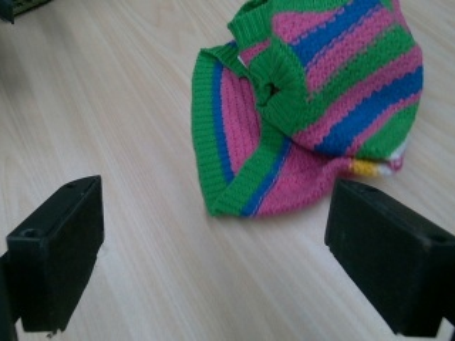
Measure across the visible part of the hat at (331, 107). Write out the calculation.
Real size: about 14.6 cm
Endpoints: (192, 107), (417, 107)
Size in pixels = 417 - 192 = 225 px
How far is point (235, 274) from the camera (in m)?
0.188
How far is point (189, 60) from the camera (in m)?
0.264
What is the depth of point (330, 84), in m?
0.171
